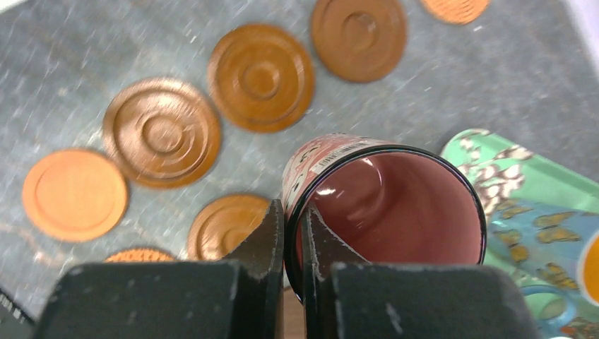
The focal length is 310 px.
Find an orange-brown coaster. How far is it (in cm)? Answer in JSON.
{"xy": [261, 73], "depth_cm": 31.3}
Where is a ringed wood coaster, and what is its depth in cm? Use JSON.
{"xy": [227, 220], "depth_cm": 32.0}
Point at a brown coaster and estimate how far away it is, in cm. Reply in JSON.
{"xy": [358, 26], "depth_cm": 32.7}
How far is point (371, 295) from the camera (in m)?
0.03
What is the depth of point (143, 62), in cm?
29.7
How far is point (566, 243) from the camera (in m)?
0.29
